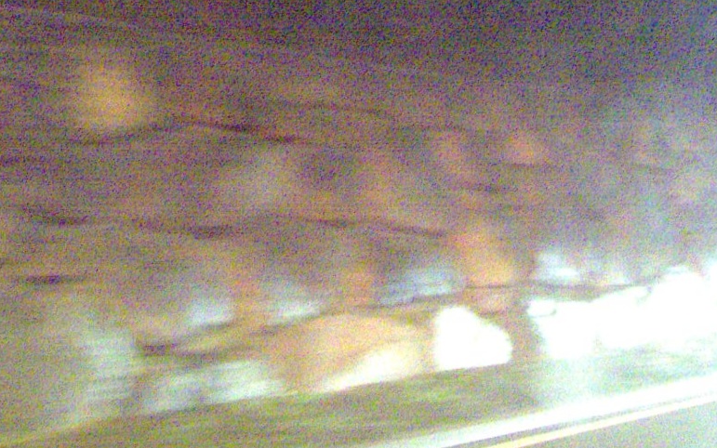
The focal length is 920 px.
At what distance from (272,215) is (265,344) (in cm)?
90

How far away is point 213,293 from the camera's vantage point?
6.18 metres

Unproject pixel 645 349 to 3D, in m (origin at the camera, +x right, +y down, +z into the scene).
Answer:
(2.83, 1.18, 9.26)

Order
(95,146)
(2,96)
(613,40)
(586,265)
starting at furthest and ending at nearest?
1. (613,40)
2. (586,265)
3. (95,146)
4. (2,96)

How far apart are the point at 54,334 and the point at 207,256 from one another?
1199 mm

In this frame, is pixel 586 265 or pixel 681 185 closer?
pixel 586 265

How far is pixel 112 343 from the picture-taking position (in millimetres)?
5644

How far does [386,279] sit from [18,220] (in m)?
2.90

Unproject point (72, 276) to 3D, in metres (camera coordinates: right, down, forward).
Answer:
(-1.76, 0.31, 5.60)

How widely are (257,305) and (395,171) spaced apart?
66.8 inches

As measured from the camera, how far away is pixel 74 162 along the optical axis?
568 cm

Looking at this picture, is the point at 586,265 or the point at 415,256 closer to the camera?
the point at 415,256

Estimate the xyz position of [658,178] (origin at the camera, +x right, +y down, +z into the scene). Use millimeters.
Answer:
(3272, -481, 10229)

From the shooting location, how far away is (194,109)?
631cm

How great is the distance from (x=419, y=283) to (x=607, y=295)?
2641mm

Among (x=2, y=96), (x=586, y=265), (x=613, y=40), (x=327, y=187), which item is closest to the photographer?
(x=2, y=96)

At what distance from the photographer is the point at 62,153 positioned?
18.7 ft

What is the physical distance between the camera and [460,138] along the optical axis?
809 centimetres

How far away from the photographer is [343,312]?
6.95 m

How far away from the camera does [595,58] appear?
16.1 metres

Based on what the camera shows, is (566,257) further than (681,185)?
No

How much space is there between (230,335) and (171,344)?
1.53 feet

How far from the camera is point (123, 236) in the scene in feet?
19.4
